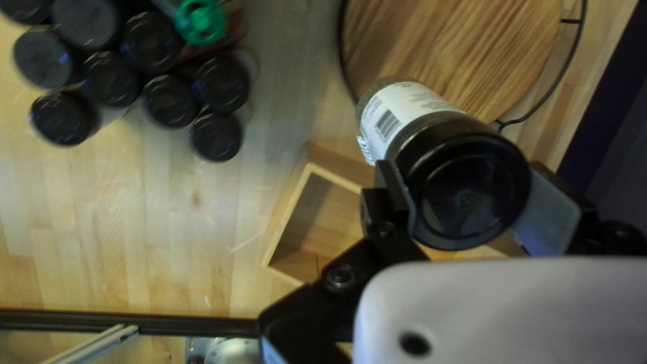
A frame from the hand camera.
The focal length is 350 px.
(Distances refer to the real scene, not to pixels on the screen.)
distance between point (x=628, y=158) and point (x=400, y=196) - 59.8 cm
point (x=597, y=26) distance from lens - 39.5 cm
point (x=275, y=37) distance from lens - 37.4 cm
point (x=51, y=335) vs point (x=188, y=122) nearer - Point (x=188, y=122)
